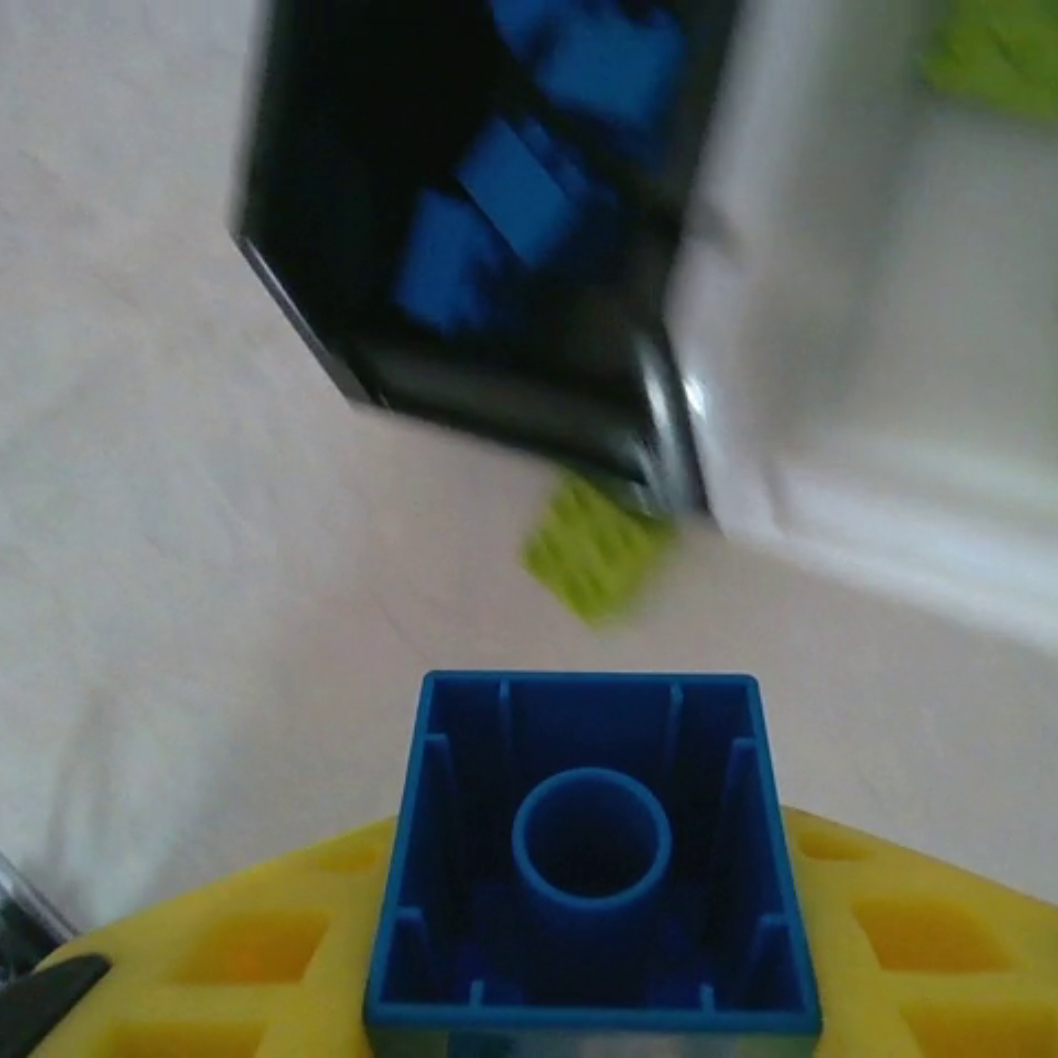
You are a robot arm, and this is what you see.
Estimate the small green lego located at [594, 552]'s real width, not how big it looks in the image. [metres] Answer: ~0.032 metres
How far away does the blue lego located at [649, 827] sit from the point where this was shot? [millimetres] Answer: ~76 millimetres
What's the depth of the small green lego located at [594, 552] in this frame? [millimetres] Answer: ~231 millimetres
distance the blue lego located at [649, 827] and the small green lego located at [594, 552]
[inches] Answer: ~6.2 inches
